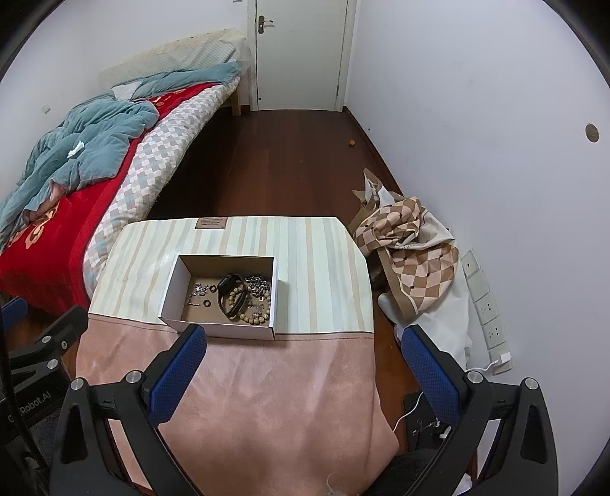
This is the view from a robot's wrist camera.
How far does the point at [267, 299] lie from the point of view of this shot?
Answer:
0.404 m
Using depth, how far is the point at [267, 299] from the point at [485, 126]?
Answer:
0.821 m
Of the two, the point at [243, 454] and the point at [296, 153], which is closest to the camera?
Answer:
the point at [243, 454]
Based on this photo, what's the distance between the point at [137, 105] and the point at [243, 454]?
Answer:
1.274 m
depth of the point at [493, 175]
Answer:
0.520 m
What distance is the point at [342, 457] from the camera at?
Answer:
0.257 m
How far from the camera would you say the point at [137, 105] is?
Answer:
0.693 m
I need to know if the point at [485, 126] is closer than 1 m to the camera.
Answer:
yes
